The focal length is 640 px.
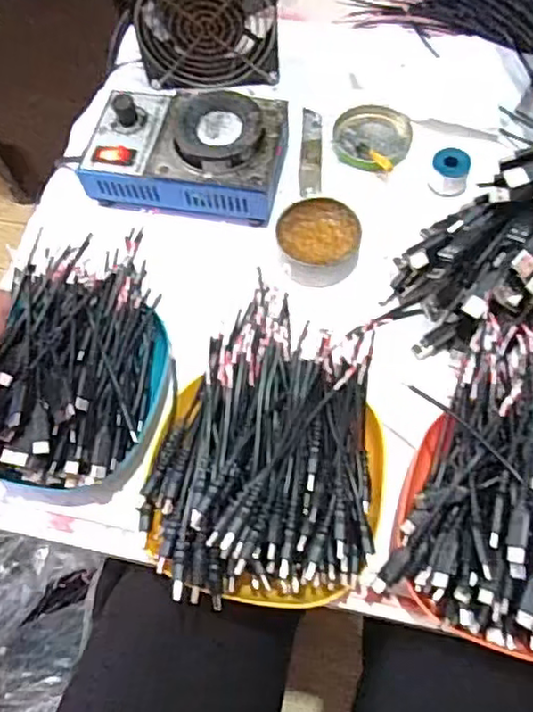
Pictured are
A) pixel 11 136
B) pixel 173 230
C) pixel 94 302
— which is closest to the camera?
pixel 94 302

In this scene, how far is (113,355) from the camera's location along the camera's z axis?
416 millimetres

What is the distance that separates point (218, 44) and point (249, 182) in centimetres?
15.4

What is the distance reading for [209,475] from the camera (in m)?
0.362

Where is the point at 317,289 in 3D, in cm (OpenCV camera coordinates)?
(3.8, -5.0, 48.1)

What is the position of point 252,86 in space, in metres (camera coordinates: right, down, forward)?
(-0.012, -0.242, 0.571)

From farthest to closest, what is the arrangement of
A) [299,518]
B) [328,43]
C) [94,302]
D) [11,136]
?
[11,136] → [328,43] → [94,302] → [299,518]

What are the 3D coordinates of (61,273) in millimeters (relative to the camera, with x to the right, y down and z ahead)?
(-134, -54, 423)

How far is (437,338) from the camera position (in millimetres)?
443

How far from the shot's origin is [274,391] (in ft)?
1.262

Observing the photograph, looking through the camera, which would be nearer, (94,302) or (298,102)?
(94,302)

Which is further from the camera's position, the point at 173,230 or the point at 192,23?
the point at 192,23

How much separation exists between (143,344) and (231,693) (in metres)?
0.233

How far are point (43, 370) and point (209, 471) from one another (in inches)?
4.84

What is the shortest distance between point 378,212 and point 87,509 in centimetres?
30.5

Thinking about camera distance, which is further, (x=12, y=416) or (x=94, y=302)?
(x=94, y=302)

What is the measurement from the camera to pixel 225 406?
37.6 centimetres

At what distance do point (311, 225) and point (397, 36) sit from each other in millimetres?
232

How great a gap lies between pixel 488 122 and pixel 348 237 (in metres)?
0.168

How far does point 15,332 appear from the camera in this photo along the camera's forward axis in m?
0.400

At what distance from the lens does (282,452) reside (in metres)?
0.364

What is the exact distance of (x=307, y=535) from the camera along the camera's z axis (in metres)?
0.345

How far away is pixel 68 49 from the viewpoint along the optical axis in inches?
39.54
